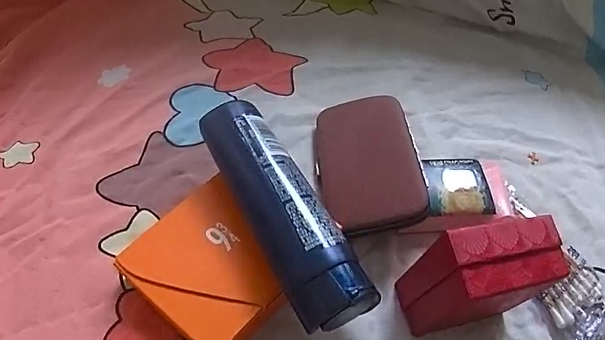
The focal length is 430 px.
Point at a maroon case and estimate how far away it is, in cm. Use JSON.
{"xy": [369, 169], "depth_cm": 25.7}
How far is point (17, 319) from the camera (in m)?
0.22
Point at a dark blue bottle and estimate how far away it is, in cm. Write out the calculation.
Pixel: (318, 270)
Endpoints: (254, 230), (316, 195)
Size in the image = √((316 − 254)² + (230 − 195)²) = 71 px
Physical size ≈ 3.4 cm
Distance = focal length × physical size / size in the image = 430 × 3.4 / 71 = 20.6 cm
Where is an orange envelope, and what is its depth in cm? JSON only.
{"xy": [201, 267], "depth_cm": 21.9}
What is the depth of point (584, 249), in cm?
26.8
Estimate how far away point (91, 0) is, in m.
0.37
